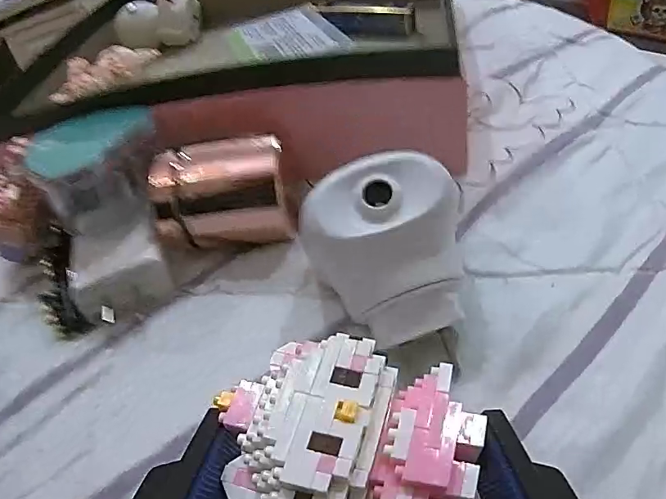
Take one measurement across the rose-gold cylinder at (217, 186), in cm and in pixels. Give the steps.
Actual size ≈ 3.9 cm
Opposite edges: (211, 141), (226, 243)
Size in the image = sqrt((226 - 211)^2 + (243 - 141)^2) = 103 px
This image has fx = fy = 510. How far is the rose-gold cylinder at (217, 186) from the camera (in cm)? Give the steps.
Depth = focal length * actual size / size in the image = 510 * 3.9 / 103 = 19.3 cm
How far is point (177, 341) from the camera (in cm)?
17.3
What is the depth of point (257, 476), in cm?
9.5
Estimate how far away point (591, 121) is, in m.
0.223
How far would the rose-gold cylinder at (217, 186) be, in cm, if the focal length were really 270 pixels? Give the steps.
Depth = focal length * actual size / size in the image = 270 * 3.9 / 103 = 10.2 cm
